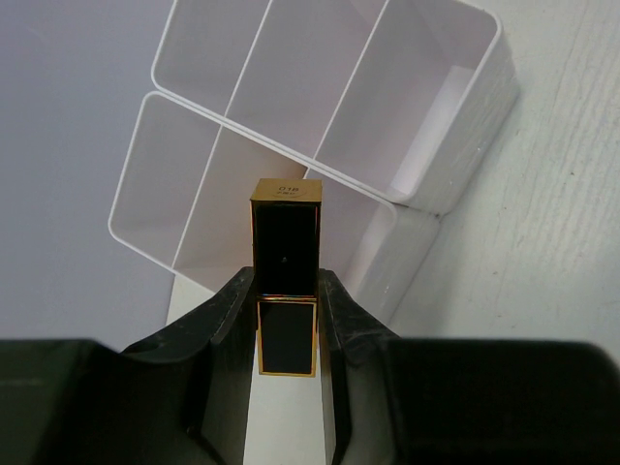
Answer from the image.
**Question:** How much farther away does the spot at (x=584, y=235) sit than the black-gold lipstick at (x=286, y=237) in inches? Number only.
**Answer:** 2.8

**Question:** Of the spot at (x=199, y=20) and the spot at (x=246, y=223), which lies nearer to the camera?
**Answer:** spot at (x=199, y=20)

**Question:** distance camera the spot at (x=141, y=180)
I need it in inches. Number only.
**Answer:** 9.4

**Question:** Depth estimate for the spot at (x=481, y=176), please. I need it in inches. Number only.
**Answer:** 9.1

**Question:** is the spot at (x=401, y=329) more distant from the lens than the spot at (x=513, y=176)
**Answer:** Yes.

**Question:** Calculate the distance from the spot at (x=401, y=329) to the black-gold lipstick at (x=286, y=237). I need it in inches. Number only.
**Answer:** 6.5

